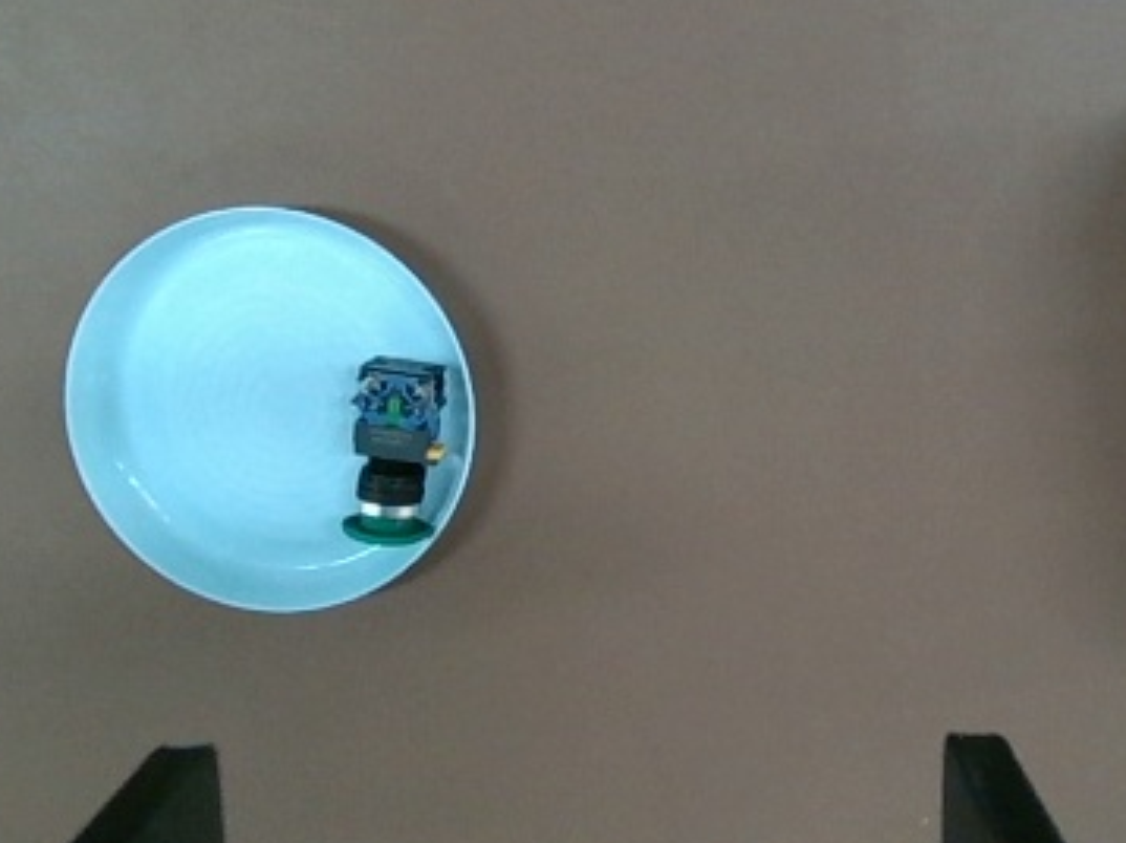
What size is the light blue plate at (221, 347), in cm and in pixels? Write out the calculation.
Real span ≈ 18.5 cm
Opposite edges: (67, 410), (473, 410)
Span in the image = 473 − 67 = 406 px
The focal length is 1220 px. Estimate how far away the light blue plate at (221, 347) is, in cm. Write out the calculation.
Distance = focal length × real span ÷ span in the image = 1220 × 18.5 ÷ 406 = 55.6 cm
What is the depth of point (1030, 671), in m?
0.56
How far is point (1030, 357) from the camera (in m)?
0.54
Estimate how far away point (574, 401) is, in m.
0.55
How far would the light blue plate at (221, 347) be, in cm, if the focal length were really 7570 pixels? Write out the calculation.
Distance = focal length × real span ÷ span in the image = 7570 × 18.5 ÷ 406 = 344.9 cm
